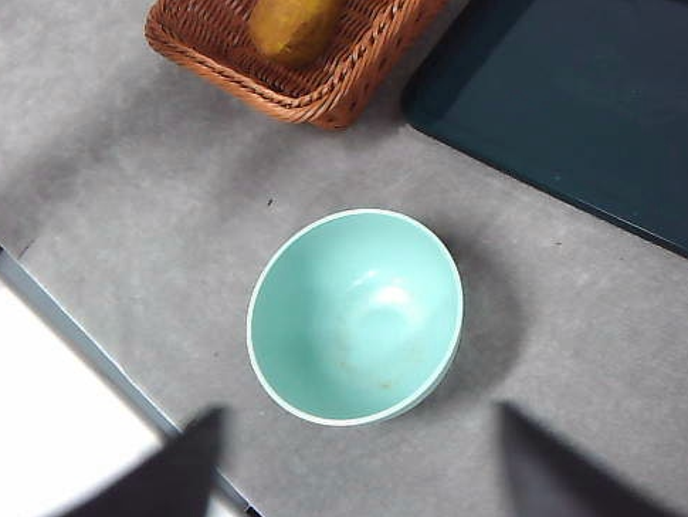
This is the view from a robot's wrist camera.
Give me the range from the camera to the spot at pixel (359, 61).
About 39.4 centimetres.
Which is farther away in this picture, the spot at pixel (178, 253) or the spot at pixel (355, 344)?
The spot at pixel (178, 253).
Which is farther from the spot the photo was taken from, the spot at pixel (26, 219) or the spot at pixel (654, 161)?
The spot at pixel (26, 219).
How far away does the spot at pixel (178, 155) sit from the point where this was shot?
About 50.3 centimetres.
